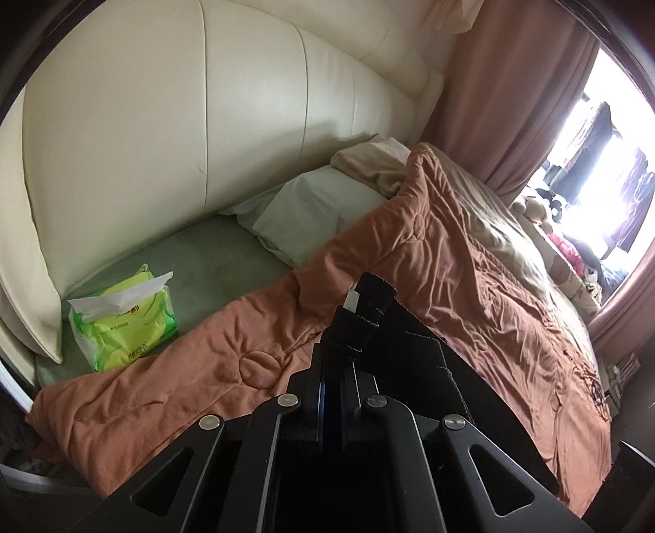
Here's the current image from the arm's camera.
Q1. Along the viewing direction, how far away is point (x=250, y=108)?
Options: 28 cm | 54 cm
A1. 28 cm

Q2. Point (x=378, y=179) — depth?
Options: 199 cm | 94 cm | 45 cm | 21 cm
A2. 45 cm

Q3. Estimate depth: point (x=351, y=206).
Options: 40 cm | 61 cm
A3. 40 cm

